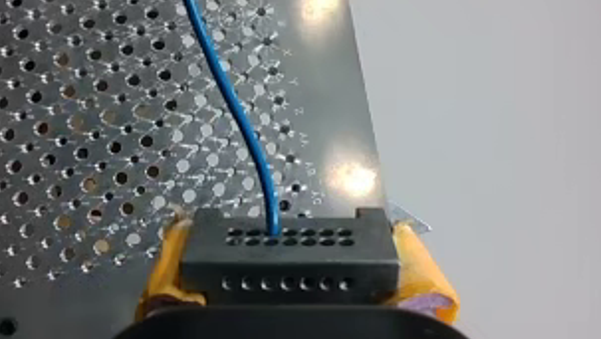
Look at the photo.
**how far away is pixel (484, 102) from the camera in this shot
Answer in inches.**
41.1 inches

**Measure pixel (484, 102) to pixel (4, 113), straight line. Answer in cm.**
85.0 centimeters

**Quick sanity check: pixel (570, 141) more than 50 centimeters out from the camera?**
yes

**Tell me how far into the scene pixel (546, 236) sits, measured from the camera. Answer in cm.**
107.5 centimeters

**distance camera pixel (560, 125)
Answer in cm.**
107.7 centimeters

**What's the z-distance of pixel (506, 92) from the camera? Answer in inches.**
41.5 inches

